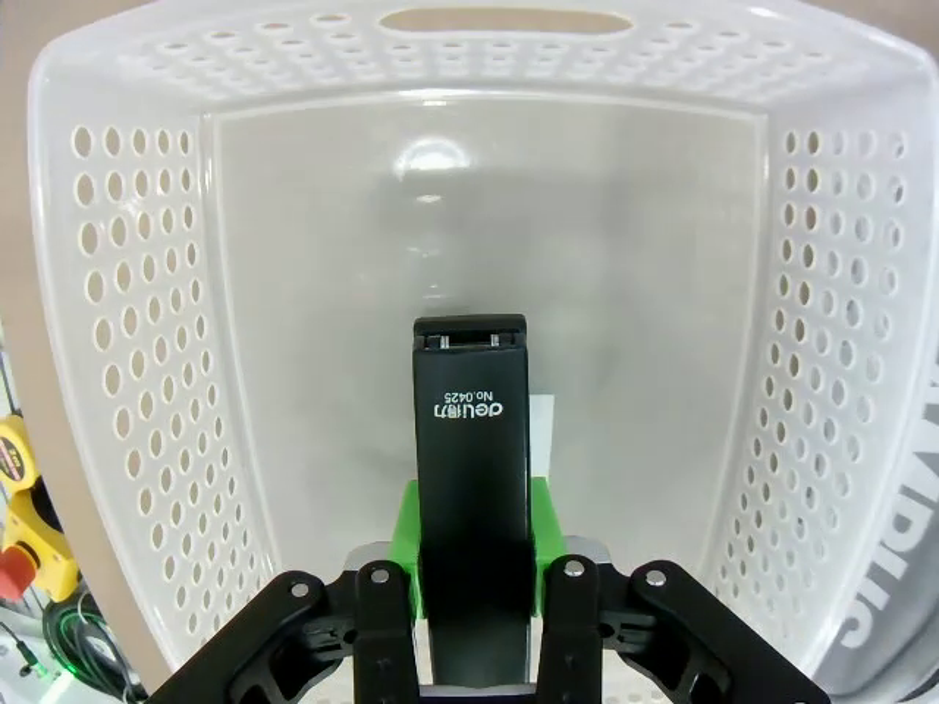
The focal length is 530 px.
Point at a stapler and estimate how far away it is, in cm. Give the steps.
Location: (470, 500)
Edges: (418, 502), (531, 499)
Size in pixels = √((531 - 418)² + (502 - 499)²) = 113 px
Actual size ≈ 2.6 cm
Distance from the camera = focal length × actual size / size in pixels = 530 × 2.6 / 113 = 12.2 cm
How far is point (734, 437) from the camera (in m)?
0.19
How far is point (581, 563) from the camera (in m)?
0.10
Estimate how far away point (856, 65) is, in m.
0.09
